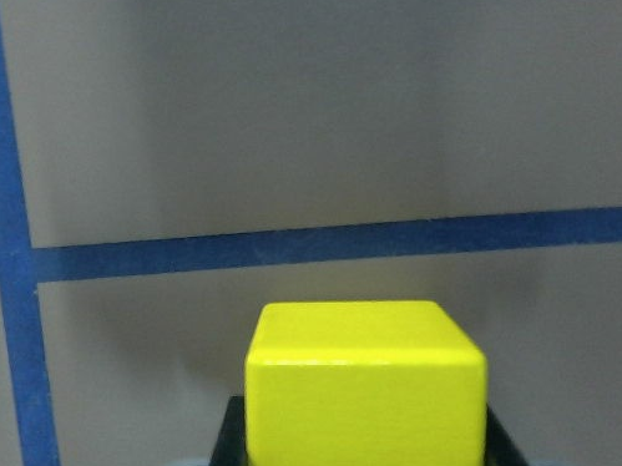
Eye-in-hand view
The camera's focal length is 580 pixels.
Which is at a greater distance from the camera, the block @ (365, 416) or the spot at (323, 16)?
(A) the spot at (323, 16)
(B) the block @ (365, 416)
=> A
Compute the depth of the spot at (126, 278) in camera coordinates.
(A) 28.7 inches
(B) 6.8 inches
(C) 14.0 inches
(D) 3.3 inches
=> B
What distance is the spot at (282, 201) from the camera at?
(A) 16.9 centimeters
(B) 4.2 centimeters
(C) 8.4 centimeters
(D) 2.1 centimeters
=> A
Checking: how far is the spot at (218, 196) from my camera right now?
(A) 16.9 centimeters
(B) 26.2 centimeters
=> A
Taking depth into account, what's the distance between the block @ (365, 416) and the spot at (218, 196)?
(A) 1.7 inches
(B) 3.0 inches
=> B
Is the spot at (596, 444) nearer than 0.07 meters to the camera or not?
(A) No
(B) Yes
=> A
